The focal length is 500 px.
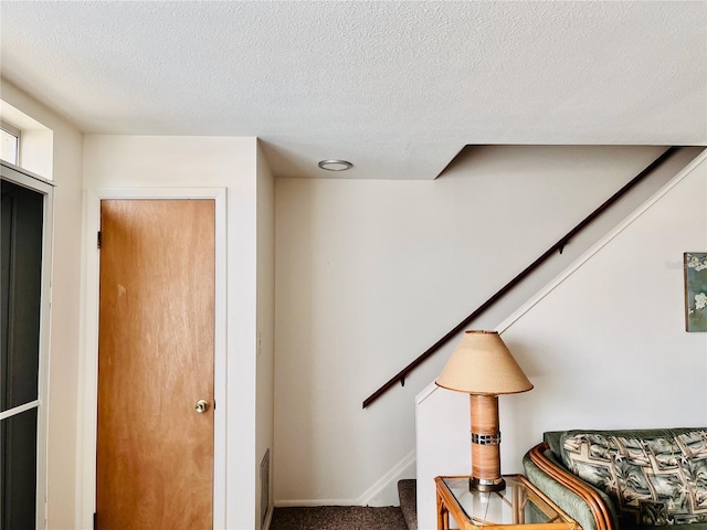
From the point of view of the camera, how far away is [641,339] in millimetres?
2836

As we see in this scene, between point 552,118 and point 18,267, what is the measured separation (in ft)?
8.25

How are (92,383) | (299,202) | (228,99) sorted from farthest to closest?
(299,202), (92,383), (228,99)

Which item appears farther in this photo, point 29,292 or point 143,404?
point 143,404

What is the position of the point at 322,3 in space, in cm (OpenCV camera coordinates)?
(-9, -76, 145)

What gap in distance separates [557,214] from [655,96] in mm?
1549

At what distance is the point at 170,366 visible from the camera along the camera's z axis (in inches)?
103

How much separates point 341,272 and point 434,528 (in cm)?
172

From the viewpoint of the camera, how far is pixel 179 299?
8.59 feet

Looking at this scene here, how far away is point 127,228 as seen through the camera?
103 inches

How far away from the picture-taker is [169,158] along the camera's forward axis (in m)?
2.66

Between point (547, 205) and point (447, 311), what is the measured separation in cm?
107

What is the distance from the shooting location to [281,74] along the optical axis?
1912 mm

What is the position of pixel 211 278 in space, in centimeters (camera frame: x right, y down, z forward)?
(-75, 7, 263)

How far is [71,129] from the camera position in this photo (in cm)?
249

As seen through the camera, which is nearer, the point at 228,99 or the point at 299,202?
the point at 228,99

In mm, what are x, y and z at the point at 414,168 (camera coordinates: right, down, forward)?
(407, -642, 3309)

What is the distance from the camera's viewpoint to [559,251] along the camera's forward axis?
366cm

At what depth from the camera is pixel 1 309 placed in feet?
6.57

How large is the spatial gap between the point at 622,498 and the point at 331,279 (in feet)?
7.01

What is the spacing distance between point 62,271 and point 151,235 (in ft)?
1.47

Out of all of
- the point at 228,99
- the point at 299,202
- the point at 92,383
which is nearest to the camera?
the point at 228,99
